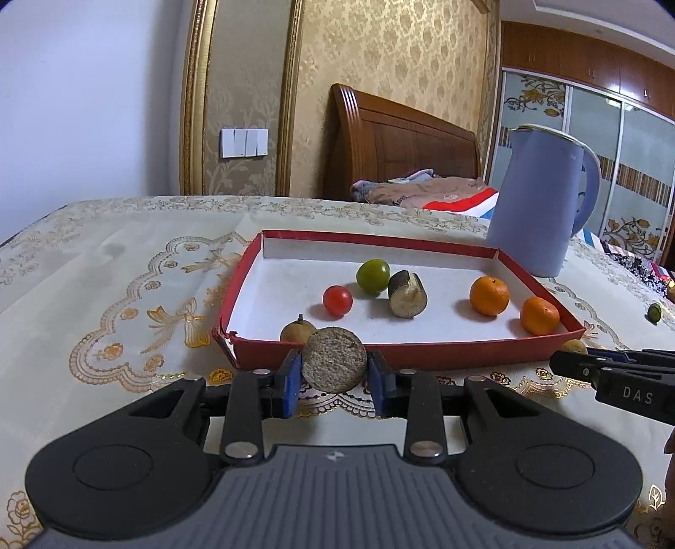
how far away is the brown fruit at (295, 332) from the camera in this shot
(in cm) 21.7 cm
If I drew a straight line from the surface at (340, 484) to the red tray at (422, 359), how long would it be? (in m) 0.176 m
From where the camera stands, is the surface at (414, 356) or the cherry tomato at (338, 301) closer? The surface at (414, 356)
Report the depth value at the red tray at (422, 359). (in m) 0.214 m
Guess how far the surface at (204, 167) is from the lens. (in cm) 84.4 cm
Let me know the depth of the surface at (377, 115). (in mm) 1300 mm
